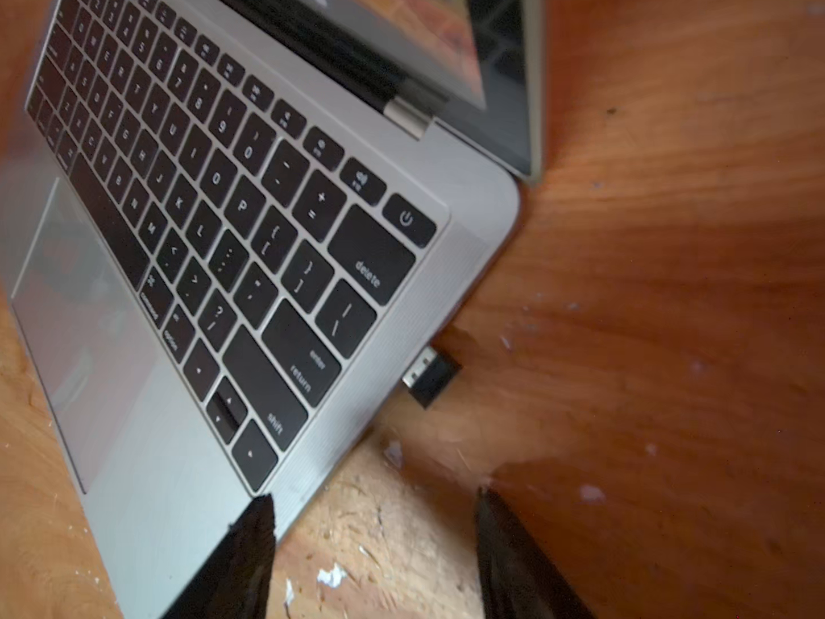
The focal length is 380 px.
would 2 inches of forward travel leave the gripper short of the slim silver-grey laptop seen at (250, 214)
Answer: yep
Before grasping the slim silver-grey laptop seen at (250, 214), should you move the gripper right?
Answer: nope
